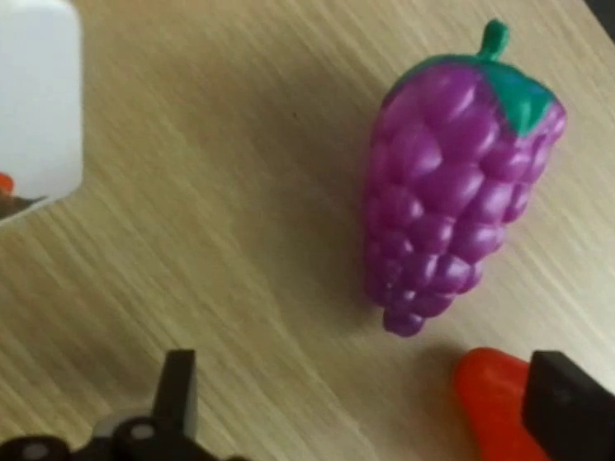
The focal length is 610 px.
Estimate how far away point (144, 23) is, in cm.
17.2
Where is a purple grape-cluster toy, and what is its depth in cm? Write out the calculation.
Pixel: (469, 126)
Edge pixels: (366, 291), (511, 66)
Size in the image = sqrt((511 - 366)**2 + (291 - 66)**2) = 268 px
Physical size ~ 6.8 cm
Distance = focal length * physical size / size in the image = 610 * 6.8 / 268 = 15.5 cm
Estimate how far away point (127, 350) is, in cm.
16.9
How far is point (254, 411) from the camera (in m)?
0.177
